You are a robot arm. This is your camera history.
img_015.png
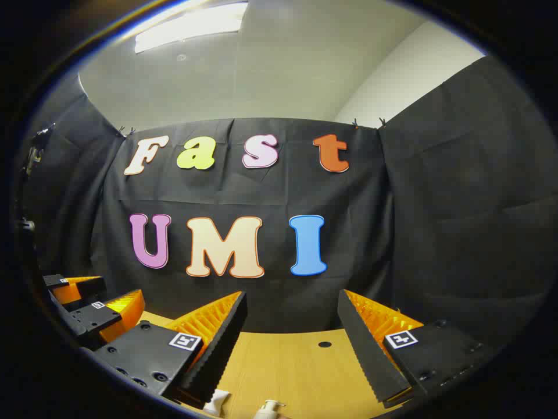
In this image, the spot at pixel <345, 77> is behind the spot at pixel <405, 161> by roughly 85.4 centimetres.
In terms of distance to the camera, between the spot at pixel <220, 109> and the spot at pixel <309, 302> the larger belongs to the spot at pixel <220, 109>.
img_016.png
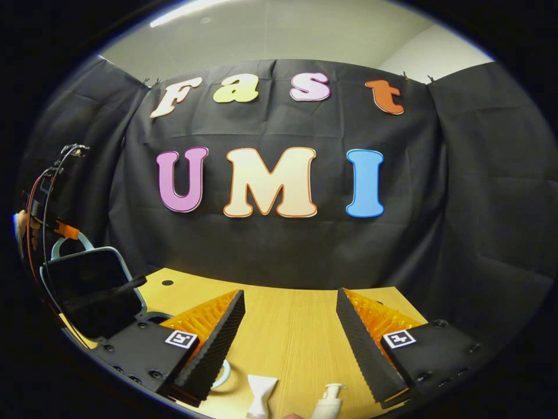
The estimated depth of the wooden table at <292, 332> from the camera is 42.8 centimetres.
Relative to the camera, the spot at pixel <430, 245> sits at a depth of 66.7 centimetres.
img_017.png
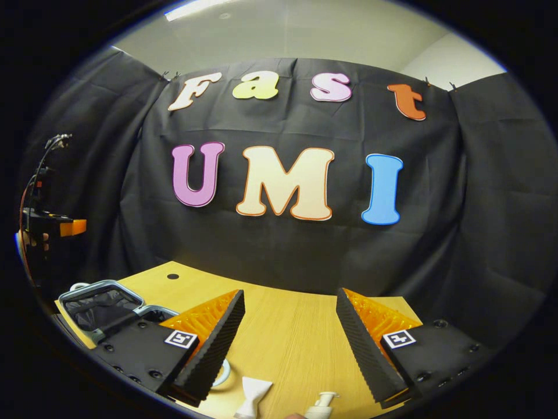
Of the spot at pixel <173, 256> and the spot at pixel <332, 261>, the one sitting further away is the spot at pixel <173, 256>.
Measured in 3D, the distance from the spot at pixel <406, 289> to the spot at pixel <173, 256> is 116.0 centimetres.
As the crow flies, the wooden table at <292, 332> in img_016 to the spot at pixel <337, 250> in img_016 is 41.6 centimetres.
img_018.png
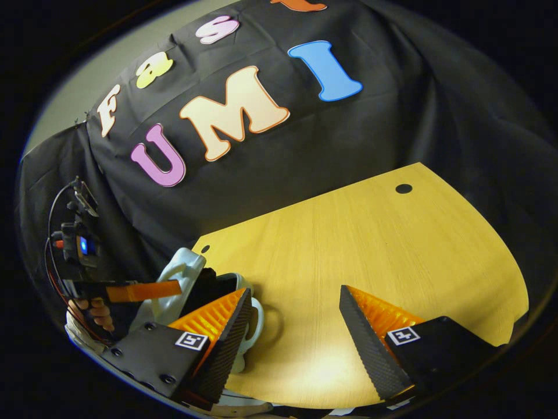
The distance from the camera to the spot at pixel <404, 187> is 48.8 centimetres.
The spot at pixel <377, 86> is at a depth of 45.8 centimetres.
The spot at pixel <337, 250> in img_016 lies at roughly 72.6 centimetres from the camera.
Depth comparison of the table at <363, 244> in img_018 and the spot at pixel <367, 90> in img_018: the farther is the spot at pixel <367, 90> in img_018.
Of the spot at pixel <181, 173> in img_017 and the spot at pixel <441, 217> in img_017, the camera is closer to the spot at pixel <441, 217> in img_017.
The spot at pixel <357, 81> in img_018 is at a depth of 47.0 centimetres.
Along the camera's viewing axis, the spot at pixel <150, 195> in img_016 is 79.0 centimetres out.
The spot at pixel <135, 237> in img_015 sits 79.1 centimetres from the camera.
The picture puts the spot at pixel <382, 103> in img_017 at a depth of 65.1 centimetres.
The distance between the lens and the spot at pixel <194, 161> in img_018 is 71.8 centimetres.
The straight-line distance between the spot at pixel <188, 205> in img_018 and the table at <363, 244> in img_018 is 79.0 centimetres.
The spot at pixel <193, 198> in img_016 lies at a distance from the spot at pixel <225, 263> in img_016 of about 35.0 centimetres.
